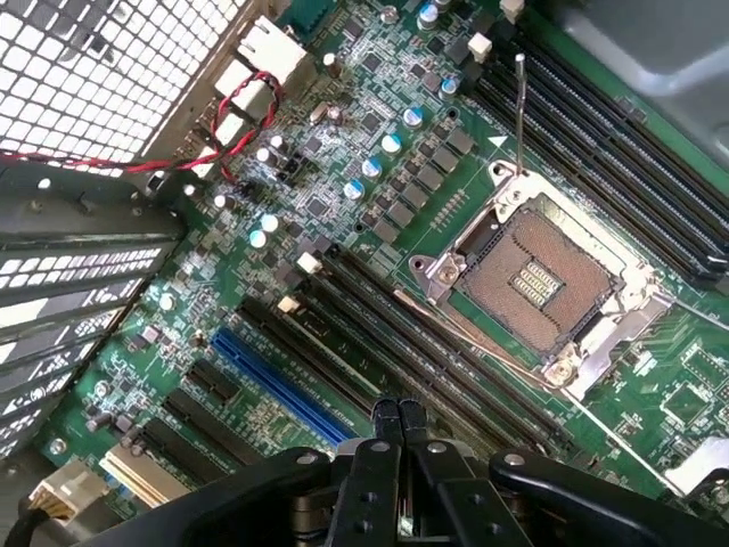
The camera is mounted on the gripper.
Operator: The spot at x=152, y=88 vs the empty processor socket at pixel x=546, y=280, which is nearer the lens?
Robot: the spot at x=152, y=88
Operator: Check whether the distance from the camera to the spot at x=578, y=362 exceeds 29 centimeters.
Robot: no
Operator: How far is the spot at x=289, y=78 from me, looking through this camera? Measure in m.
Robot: about 0.180 meters
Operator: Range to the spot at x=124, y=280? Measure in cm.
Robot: about 19.4 centimeters
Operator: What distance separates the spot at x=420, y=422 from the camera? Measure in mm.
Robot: about 132 millimeters
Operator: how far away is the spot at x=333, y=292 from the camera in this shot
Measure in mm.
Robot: about 212 millimeters
